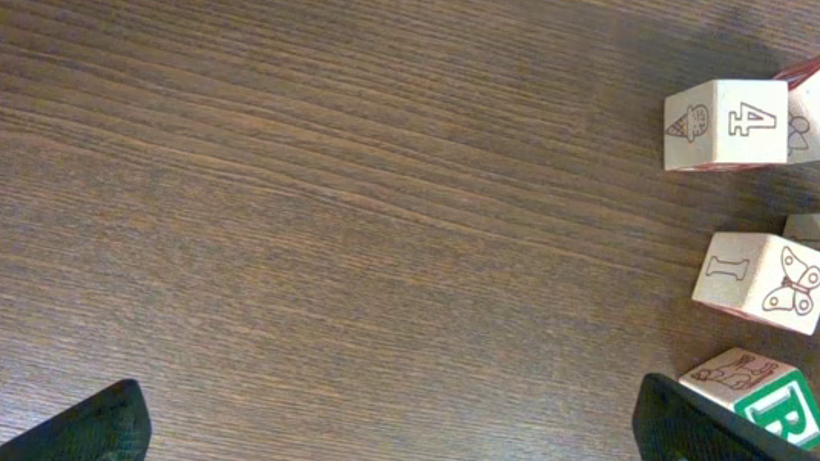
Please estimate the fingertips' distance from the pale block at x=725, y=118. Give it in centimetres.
16.3 cm in a straight line.

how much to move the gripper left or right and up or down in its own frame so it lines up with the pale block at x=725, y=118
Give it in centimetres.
It's 11.9 cm to the right and 3.0 cm up.

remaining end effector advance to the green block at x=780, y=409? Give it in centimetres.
Approx. 6.3 cm.

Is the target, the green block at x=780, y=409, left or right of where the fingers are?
Right!

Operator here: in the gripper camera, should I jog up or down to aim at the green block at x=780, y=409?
Nudge it down.

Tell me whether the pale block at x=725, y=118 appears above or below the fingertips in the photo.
The pale block at x=725, y=118 appears above the fingertips in the photo.

